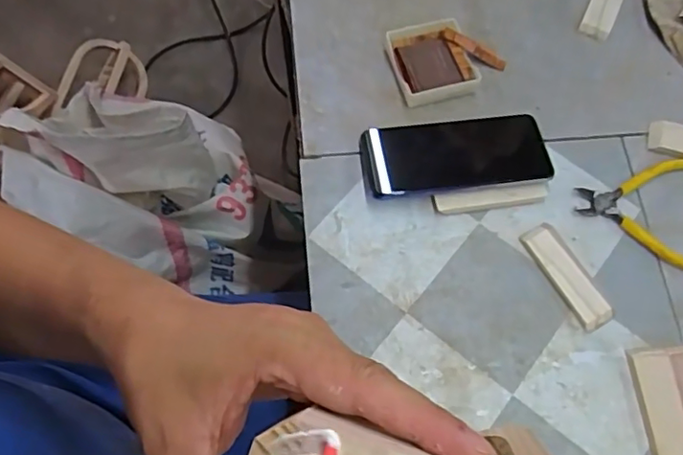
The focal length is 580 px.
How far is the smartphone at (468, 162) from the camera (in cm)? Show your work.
Opposite edges: (361, 165), (546, 147)
Actual size across the line of sight ≈ 16.6 cm
Apparent size = √((546 − 361)² + (165 − 147)²) = 186 px
Distance = focal length × actual size ÷ apparent size = 580 × 16.6 ÷ 186 = 51.8 cm
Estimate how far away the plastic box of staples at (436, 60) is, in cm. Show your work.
Opposite edges: (394, 77), (468, 56)
Actual size across the line of sight ≈ 7.2 cm
Apparent size = √((468 − 394)² + (77 − 56)²) = 77 px
Distance = focal length × actual size ÷ apparent size = 580 × 7.2 ÷ 77 = 54.2 cm
